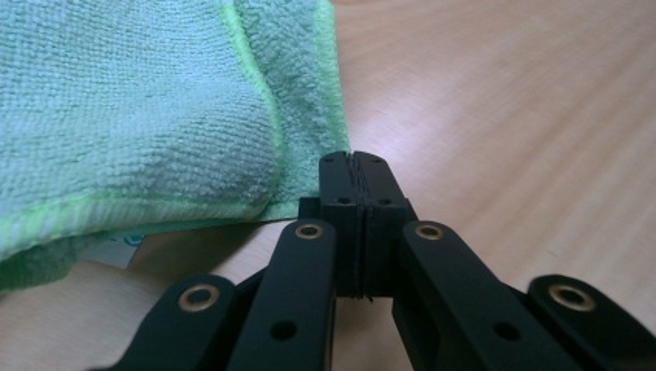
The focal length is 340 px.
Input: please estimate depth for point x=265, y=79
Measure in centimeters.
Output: 11.1 cm.
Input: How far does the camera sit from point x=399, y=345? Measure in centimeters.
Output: 9.9 cm.
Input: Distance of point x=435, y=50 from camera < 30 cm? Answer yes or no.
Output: Yes.
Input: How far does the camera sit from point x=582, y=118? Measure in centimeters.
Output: 13.4 cm.
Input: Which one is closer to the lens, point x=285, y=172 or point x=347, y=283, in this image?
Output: Point x=347, y=283.
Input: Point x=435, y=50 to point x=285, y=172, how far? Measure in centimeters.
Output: 8.7 cm.
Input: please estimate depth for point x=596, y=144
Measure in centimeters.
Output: 13.0 cm.
